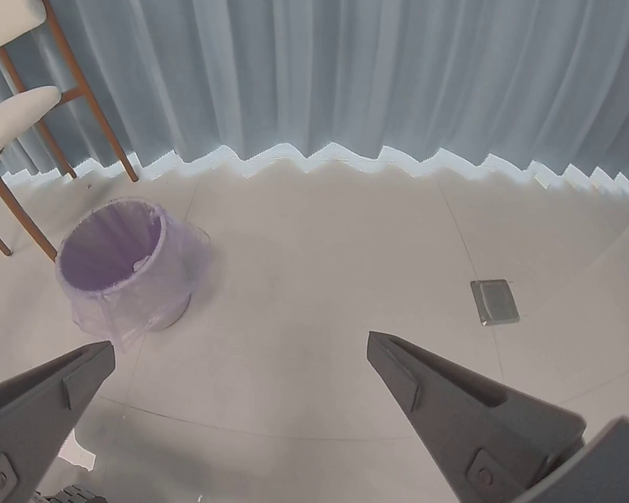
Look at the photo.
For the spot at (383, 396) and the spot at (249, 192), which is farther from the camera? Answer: the spot at (249, 192)
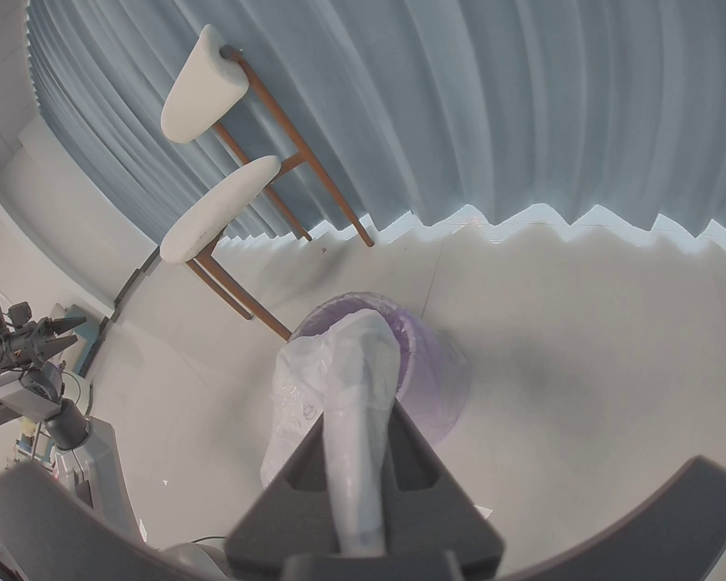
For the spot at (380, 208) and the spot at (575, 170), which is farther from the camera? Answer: the spot at (380, 208)
